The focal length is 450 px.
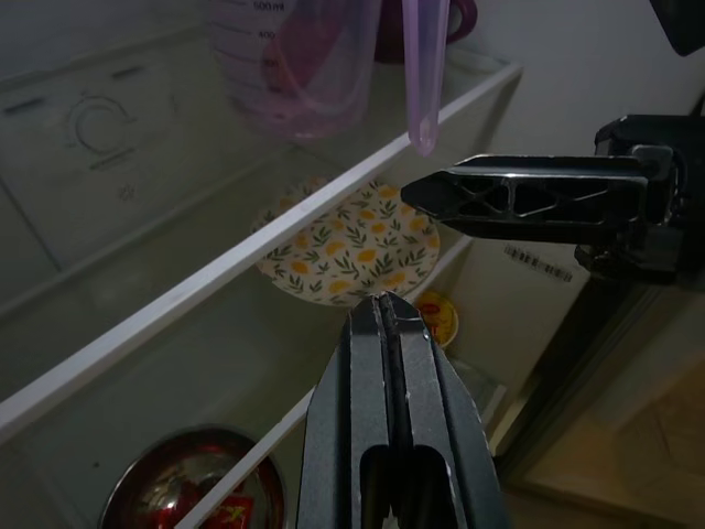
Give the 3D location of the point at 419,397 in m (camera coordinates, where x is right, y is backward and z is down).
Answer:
(0.010, -0.073, 0.022)

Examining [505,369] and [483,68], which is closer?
[483,68]

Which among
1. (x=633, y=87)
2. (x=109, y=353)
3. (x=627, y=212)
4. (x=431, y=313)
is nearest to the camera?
(x=627, y=212)

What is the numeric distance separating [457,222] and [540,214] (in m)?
0.03

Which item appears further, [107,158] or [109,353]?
[107,158]

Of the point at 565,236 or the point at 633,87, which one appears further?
the point at 633,87

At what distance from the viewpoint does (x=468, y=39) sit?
344 millimetres

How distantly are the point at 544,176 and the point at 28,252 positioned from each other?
43.9 centimetres

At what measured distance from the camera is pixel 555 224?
136mm

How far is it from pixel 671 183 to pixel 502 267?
34.0 cm

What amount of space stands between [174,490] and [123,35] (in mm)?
428

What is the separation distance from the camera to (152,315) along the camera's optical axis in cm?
17.8

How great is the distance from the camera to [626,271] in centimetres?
14.7

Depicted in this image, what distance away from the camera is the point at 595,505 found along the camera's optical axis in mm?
732

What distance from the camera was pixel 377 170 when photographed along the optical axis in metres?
0.23

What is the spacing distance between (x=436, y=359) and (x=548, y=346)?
1.512 ft

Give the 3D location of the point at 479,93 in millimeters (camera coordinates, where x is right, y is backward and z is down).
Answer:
(83, -297, -112)

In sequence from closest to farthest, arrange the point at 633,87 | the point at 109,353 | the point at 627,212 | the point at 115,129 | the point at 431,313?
1. the point at 627,212
2. the point at 109,353
3. the point at 633,87
4. the point at 115,129
5. the point at 431,313

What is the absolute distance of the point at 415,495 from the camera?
0.07 metres

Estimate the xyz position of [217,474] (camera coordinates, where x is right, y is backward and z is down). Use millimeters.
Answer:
(-144, -459, 222)

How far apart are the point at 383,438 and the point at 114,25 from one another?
0.43 metres

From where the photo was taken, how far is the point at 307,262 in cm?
43.4

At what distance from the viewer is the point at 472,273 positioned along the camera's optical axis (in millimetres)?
492
